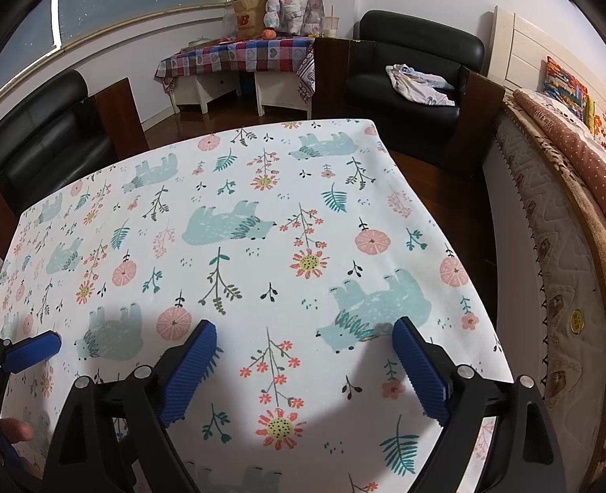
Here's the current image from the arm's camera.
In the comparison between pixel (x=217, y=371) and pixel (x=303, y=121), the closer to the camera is pixel (x=217, y=371).
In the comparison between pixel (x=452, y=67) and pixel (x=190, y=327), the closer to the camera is pixel (x=190, y=327).
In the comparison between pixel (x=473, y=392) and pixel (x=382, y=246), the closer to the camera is pixel (x=473, y=392).
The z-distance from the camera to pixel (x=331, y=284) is 0.135 metres.
